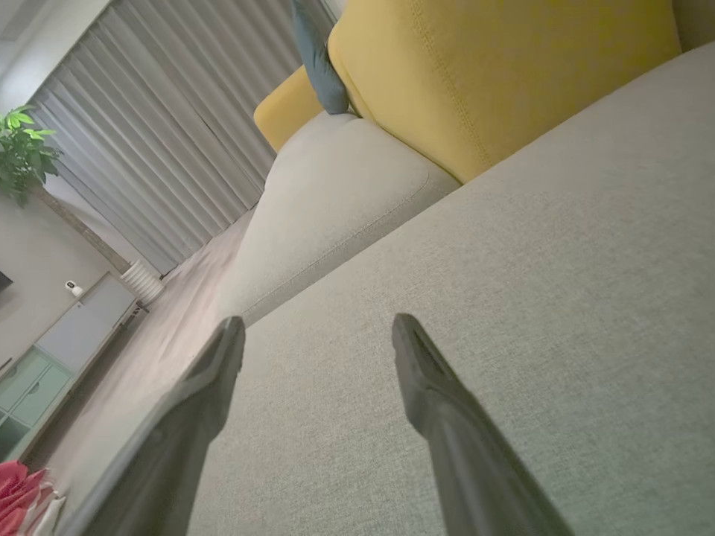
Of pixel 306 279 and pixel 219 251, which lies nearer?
pixel 306 279

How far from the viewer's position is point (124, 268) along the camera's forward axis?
3310mm

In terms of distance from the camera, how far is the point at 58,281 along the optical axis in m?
2.815

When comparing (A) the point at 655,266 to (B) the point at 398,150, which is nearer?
(A) the point at 655,266

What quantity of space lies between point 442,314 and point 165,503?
0.246m

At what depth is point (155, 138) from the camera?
350.9 centimetres

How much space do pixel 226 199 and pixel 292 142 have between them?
1.749 meters

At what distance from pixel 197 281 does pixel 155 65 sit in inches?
82.77

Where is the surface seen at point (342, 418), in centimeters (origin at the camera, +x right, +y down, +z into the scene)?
(-1.1, 10.9, 25.7)

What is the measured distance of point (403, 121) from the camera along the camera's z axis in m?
0.850

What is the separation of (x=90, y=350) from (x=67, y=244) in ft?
4.508

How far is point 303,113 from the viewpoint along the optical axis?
2749mm

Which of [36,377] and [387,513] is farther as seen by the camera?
[36,377]

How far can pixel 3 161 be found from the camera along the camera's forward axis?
262.6 cm

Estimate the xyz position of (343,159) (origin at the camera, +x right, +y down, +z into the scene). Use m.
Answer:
(-0.040, -0.297, 1.040)

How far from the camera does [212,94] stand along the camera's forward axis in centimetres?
343.4

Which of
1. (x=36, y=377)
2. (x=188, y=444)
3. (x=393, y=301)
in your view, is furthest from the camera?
(x=36, y=377)

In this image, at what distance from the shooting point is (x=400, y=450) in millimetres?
217

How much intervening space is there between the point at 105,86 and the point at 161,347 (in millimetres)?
2766

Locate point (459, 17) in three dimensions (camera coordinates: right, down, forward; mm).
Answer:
(124, -306, 483)

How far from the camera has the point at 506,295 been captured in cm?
26.4

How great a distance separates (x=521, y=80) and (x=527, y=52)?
3.2 cm

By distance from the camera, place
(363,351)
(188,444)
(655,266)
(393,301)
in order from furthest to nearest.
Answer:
(393,301) → (363,351) → (655,266) → (188,444)
